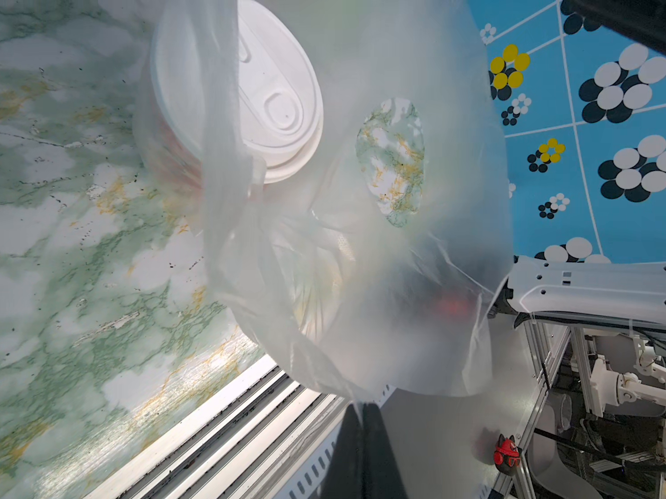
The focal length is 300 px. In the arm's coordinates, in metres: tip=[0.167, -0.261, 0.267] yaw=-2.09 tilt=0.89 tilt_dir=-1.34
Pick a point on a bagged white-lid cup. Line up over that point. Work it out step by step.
Bagged white-lid cup: pixel (270, 92)
Spot straight below the gripper: (175, 328)
Offset right in the picture ≈ 0.005 m
Offset up in the picture ≈ 0.141 m
Picture right, in the arm's axes = (cos(yaw), sin(yaw)) = (cos(-2.09), sin(-2.09)) = (-0.496, -0.868)
Picture up, in the arm's axes = (-sin(yaw), cos(yaw)) = (0.868, -0.496)
Move = offset right × picture right + offset up × picture up = 0.005 × (-0.496, -0.868) + 0.141 × (0.868, -0.496) = (0.120, -0.074) m
Goal = tip + move = (0.167, -0.261) + (0.120, -0.074) = (0.287, -0.335) m
Length of the move = √(0.120² + (-0.074)²) = 0.141 m
Lined up to begin with (within 0.02 m)? 0.141 ≥ 0.02, so no
